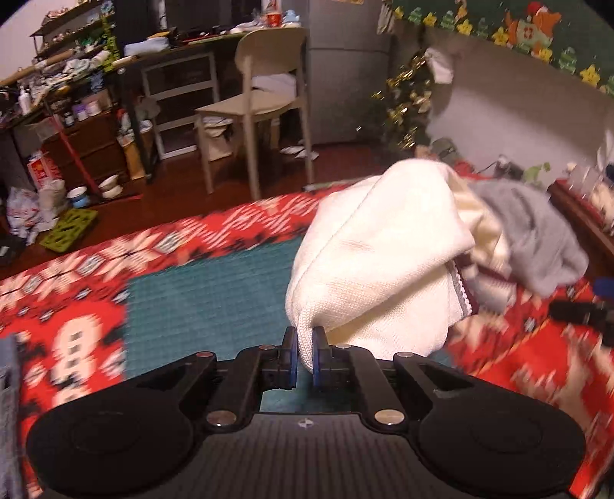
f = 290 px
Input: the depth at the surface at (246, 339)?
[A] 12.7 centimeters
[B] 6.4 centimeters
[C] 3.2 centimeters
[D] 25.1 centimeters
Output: [D] 25.1 centimeters
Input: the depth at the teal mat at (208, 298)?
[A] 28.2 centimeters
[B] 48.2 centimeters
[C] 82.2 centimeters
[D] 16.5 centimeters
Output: [A] 28.2 centimeters
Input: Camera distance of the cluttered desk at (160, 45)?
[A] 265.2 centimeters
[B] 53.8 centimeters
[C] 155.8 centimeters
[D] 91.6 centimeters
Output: [D] 91.6 centimeters
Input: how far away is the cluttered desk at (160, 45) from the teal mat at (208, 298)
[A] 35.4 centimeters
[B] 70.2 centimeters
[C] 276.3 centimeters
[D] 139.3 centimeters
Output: [D] 139.3 centimeters
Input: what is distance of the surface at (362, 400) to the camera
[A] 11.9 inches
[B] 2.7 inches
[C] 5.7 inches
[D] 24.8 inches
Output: [B] 2.7 inches
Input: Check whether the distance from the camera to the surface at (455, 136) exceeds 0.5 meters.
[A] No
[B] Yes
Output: [B] Yes
